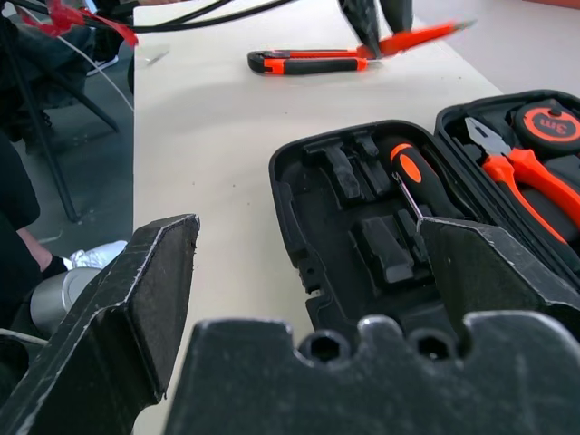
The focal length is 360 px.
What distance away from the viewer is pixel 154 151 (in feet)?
1.142

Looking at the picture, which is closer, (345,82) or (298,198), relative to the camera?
(298,198)

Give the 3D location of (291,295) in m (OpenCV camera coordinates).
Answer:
(0.003, 0.055, 0.244)

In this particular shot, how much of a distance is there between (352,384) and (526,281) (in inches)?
1.49

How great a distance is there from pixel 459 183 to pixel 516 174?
0.156ft

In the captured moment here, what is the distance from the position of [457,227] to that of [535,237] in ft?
0.630

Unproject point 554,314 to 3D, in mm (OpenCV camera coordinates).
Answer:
(43, 16, 58)

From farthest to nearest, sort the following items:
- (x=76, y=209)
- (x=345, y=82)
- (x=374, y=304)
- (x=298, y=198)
(x=76, y=209) → (x=345, y=82) → (x=298, y=198) → (x=374, y=304)

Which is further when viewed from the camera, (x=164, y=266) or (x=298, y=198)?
(x=298, y=198)

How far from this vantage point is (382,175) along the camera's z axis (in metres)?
0.287

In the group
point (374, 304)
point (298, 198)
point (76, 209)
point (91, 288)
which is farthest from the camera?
point (76, 209)

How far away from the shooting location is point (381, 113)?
36.5 cm

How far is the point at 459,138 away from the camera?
30.7cm

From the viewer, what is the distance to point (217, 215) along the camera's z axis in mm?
292

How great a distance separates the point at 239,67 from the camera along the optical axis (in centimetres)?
43.7

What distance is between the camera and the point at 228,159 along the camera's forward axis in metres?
0.333

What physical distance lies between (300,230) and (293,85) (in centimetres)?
22.3

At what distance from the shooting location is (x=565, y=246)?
0.227 metres

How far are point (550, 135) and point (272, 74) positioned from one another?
28.4 centimetres

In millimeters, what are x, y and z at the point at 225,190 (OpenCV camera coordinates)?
(-53, -20, 308)

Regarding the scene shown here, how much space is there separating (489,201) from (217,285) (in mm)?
200

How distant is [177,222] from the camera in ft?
0.281

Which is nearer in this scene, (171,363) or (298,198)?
(171,363)
